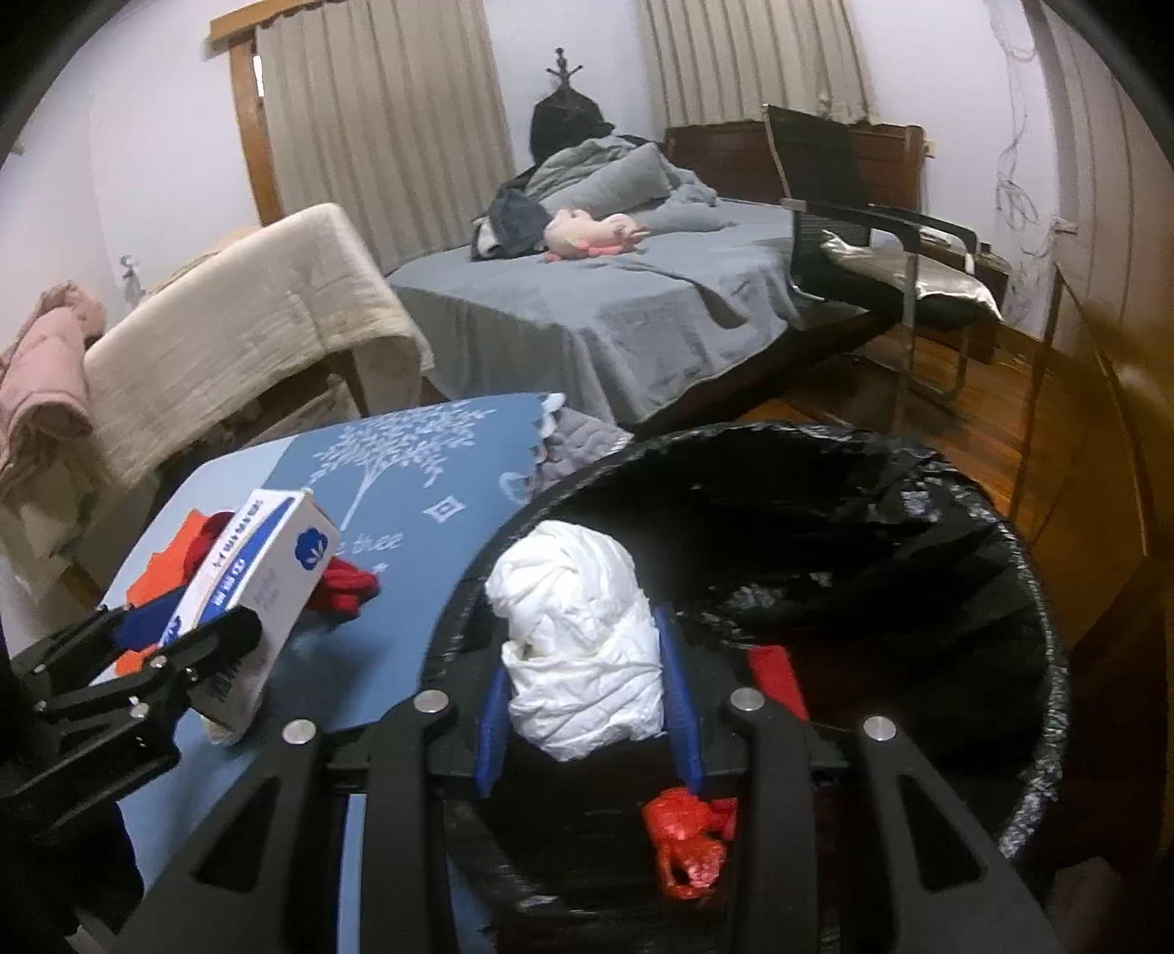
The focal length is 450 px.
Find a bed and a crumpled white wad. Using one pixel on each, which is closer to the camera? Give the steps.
Bed: at (624, 309), depth ≈ 85.1 cm
Crumpled white wad: at (579, 630), depth ≈ 9.0 cm
Depths: 9.0 < 85.1
Closer: crumpled white wad
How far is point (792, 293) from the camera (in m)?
1.105
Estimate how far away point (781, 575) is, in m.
0.336
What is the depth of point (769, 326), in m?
1.120
